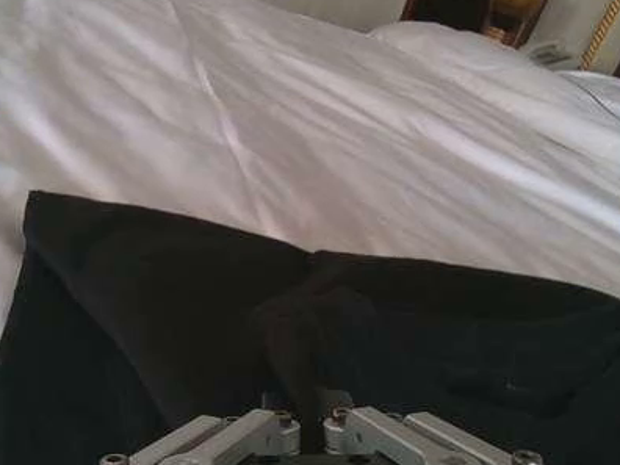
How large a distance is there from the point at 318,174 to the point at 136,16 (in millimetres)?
465

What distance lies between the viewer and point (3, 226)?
332 millimetres

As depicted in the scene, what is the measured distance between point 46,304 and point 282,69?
0.70 m

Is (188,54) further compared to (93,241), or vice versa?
(188,54)

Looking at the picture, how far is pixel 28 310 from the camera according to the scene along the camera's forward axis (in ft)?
0.88

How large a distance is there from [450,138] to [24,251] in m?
0.65

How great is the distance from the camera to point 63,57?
645mm

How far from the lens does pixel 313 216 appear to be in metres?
0.51

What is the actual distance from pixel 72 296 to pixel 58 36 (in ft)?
1.81

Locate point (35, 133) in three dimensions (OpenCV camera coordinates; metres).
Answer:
(-0.212, -0.076, 0.466)

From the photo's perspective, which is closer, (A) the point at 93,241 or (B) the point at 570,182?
(A) the point at 93,241

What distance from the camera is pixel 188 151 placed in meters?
0.53

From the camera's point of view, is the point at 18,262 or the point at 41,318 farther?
the point at 18,262

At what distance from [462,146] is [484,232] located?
0.821 feet

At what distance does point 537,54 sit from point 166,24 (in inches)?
72.53

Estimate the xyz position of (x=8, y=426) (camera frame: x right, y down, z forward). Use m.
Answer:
(-0.111, 0.072, 0.218)

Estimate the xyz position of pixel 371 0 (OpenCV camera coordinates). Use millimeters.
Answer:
(360, -1362, 3733)

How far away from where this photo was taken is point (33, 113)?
0.49 metres

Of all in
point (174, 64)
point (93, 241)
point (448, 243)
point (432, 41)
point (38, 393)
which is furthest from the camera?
point (432, 41)

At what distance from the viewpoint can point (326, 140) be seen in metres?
0.69

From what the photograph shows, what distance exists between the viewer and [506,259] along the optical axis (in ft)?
1.90

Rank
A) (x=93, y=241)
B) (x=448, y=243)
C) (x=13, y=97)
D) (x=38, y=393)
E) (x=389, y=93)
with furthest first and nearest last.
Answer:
(x=389, y=93) > (x=448, y=243) > (x=13, y=97) > (x=93, y=241) > (x=38, y=393)

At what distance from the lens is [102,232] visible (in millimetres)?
309
